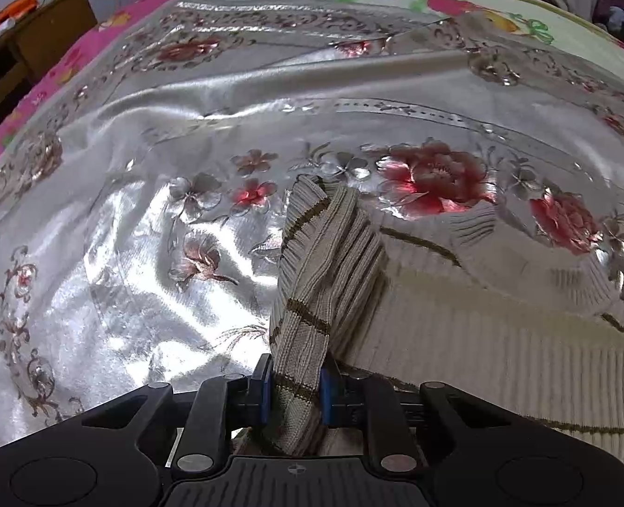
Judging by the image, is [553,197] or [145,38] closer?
[553,197]

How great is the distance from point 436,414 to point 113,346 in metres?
0.23

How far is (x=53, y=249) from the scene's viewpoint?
260 mm

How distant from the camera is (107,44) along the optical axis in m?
0.53

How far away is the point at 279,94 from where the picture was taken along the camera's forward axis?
0.35 m

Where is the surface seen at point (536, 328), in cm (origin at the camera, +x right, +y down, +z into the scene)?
(15.5, 4.8, 19.8)

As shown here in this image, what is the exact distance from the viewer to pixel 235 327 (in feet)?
0.75

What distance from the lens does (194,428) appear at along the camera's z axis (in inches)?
2.50

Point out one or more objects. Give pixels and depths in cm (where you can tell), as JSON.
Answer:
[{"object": "cabinet", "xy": [18, 54]}, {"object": "bedspread", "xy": [186, 110], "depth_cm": 34.1}]

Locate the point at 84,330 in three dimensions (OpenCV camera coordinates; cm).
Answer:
(-17.8, 5.8, 22.4)

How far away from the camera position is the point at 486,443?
0.06m

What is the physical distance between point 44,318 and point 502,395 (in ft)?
1.14

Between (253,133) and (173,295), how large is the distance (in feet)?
0.58

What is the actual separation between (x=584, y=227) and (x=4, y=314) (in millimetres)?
544

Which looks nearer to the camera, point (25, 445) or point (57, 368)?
point (25, 445)

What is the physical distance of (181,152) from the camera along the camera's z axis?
30.7cm

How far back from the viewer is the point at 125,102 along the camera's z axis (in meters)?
0.34

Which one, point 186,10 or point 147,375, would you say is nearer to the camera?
point 147,375
